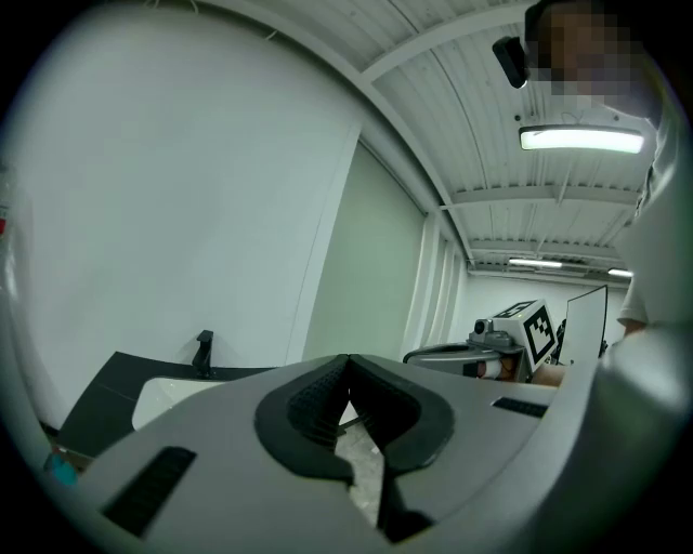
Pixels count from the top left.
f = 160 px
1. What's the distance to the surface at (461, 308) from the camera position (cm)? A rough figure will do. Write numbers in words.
Four hundred four centimetres.
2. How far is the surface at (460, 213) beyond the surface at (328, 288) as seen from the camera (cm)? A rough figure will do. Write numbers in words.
One hundred thirty-one centimetres.
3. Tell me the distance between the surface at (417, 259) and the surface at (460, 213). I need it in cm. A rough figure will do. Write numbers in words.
One hundred thirty-nine centimetres.
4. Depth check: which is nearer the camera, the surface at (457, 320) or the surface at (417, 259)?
The surface at (417, 259).
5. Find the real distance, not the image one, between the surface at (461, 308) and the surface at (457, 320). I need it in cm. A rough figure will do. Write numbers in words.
Fifty-four centimetres.
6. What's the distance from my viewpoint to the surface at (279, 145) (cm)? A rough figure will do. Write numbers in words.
Sixty-eight centimetres.
